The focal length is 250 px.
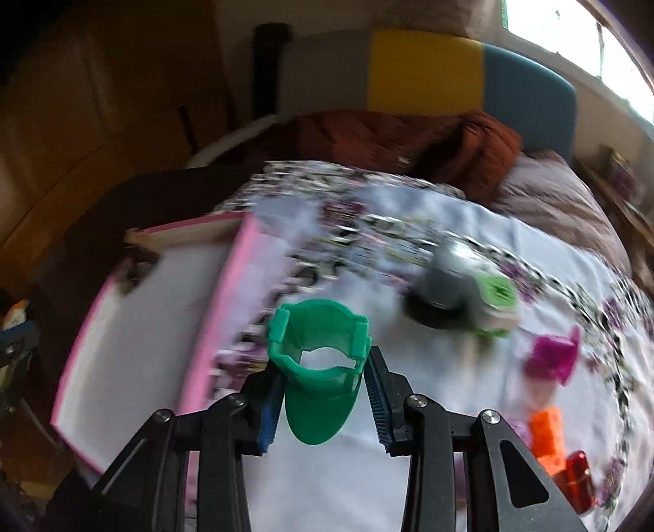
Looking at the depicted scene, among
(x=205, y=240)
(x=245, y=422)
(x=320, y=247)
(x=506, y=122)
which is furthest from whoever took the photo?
(x=506, y=122)

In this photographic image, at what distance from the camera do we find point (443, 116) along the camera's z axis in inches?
20.08

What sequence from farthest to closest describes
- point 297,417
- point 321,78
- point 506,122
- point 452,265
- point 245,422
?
1. point 321,78
2. point 506,122
3. point 452,265
4. point 297,417
5. point 245,422

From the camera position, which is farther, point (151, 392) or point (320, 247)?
point (320, 247)

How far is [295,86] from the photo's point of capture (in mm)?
711

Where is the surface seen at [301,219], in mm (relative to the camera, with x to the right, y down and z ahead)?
(-29, -82, 299)

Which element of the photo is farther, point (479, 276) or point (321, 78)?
point (321, 78)

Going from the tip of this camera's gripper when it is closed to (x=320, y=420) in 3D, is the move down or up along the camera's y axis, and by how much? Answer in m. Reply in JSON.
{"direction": "down", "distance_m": 0.024}

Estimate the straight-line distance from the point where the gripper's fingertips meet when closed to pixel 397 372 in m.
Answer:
0.075

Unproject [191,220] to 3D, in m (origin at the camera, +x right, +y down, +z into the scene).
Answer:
(-0.168, -0.083, 0.278)

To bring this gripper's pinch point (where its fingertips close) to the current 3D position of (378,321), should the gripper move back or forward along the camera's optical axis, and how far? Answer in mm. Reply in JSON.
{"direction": "forward", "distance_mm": 73}

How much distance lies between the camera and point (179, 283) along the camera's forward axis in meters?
0.245

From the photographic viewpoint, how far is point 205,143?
104.3 centimetres

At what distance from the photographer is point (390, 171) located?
1.581 ft

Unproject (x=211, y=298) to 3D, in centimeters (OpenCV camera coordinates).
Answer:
(-11.0, 1.2, 22.6)

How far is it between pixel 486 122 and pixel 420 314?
56.2 cm

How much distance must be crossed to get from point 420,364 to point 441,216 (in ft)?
0.659

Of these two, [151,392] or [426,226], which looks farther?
[426,226]

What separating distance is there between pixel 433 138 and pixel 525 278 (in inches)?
16.54

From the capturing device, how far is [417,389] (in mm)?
165

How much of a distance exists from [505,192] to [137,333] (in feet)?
2.144

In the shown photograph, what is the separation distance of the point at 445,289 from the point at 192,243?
29.1 cm

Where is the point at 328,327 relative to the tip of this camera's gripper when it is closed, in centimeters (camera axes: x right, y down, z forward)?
(0.0, -2.0, -2.7)

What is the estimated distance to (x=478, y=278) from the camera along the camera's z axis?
17.8 cm

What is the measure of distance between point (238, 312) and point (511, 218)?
1.250 ft

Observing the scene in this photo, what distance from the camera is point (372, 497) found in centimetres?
11.8

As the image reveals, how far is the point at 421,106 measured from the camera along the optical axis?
594 millimetres
